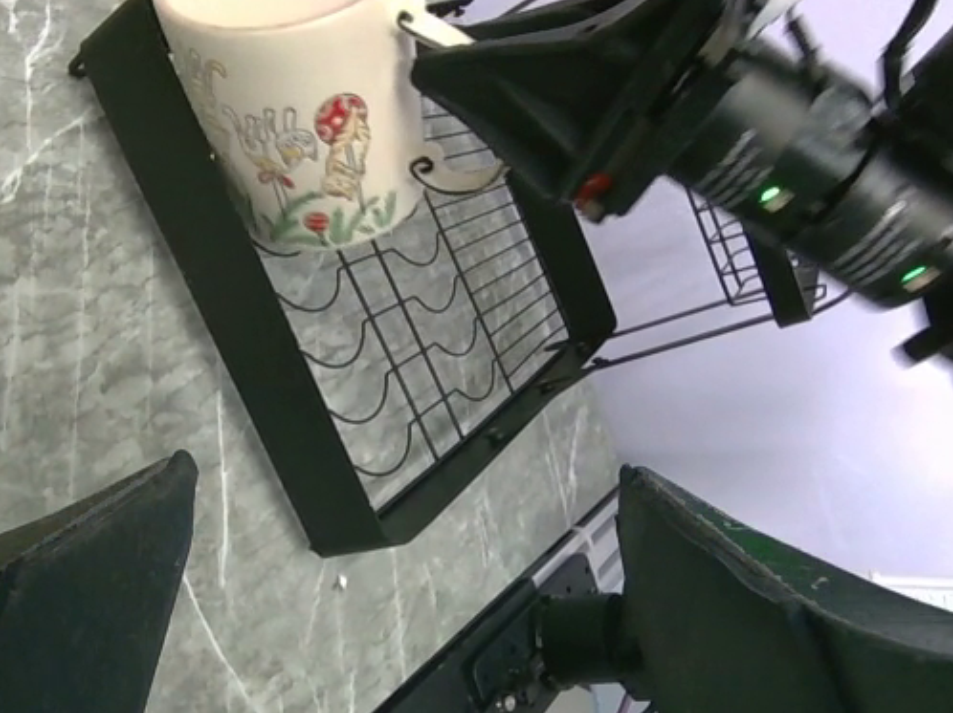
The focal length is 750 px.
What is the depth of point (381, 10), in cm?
28.5
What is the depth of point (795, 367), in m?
0.704
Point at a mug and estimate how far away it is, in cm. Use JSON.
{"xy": [293, 21], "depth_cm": 27.7}
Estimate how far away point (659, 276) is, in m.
0.753
